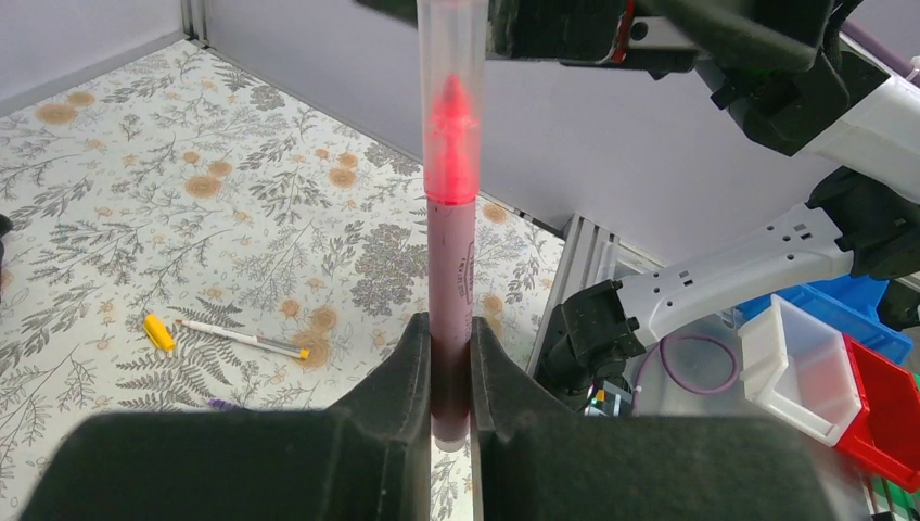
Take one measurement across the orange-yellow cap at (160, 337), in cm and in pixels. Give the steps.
Real size: about 4.3 cm
Edges: (146, 315), (169, 351)
Size in the image = sqrt((169 - 146)^2 + (351 - 315)^2) = 43 px
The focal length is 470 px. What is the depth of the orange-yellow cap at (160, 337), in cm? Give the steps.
Depth = focal length * real size / size in the image = 470 * 4.3 / 43 = 47.0 cm
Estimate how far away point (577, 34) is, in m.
0.159
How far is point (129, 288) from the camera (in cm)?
47.8
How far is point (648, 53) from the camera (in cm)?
16.2
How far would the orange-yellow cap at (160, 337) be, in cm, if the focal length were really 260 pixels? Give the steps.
Depth = focal length * real size / size in the image = 260 * 4.3 / 43 = 26.0 cm
